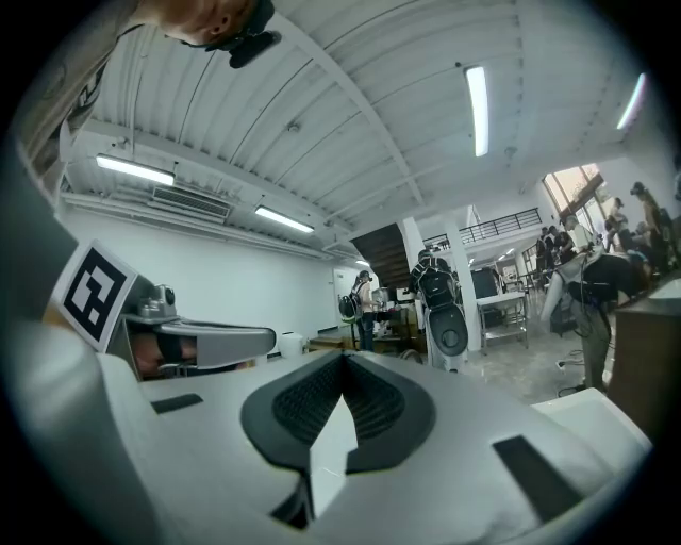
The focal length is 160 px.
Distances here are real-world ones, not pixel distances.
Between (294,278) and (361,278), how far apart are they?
7.309ft

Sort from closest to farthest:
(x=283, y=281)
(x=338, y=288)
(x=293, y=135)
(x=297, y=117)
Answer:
1. (x=297, y=117)
2. (x=293, y=135)
3. (x=283, y=281)
4. (x=338, y=288)

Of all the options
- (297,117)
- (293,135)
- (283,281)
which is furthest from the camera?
(283,281)

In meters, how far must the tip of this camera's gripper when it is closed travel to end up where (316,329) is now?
4.534

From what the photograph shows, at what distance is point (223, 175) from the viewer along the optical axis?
1620 mm

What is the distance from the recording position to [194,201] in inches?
74.69

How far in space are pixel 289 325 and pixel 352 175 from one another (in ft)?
11.287

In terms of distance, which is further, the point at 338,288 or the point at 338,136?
the point at 338,288

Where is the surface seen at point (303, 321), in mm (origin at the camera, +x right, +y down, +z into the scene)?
(-932, 1475, 3997)

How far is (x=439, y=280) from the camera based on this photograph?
1.297 metres

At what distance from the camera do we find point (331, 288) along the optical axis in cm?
503.8

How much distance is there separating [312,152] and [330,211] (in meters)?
1.405

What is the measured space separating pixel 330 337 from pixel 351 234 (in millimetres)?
2578

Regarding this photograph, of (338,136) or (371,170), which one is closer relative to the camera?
(338,136)

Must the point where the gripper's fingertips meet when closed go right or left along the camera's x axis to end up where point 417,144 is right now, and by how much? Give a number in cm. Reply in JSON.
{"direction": "right", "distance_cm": 100.6}

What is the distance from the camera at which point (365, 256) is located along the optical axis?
449.5cm

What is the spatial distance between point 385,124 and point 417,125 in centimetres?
38.6

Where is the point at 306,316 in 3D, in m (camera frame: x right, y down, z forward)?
(-0.867, 1.364, 4.109)

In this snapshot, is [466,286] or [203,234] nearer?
[466,286]

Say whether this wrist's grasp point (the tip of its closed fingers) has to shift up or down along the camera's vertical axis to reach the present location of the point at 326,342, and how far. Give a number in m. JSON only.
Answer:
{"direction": "down", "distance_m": 1.702}

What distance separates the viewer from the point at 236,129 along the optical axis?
124.9 centimetres

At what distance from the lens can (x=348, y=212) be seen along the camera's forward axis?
10.523 ft

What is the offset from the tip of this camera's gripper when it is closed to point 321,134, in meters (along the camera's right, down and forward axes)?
(-0.193, -1.521, 1.413)

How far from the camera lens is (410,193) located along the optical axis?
106.65 inches

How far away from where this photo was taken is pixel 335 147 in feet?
5.636

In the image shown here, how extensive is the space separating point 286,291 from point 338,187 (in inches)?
104.69

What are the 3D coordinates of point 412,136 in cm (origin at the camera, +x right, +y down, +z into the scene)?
(88.7, -157.0, 156.5)
